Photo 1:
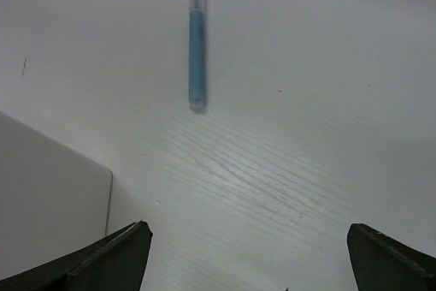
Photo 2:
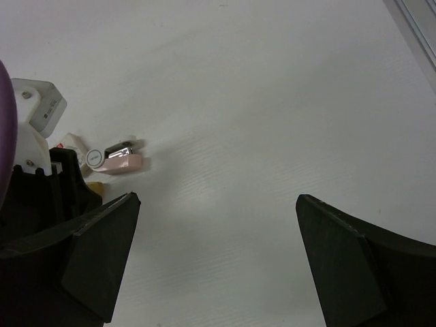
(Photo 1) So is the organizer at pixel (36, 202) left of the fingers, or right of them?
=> I'd say left.
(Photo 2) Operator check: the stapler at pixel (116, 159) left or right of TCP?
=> My answer: left.
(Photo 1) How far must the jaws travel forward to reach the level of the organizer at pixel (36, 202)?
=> 0.025 m from the fingertips.
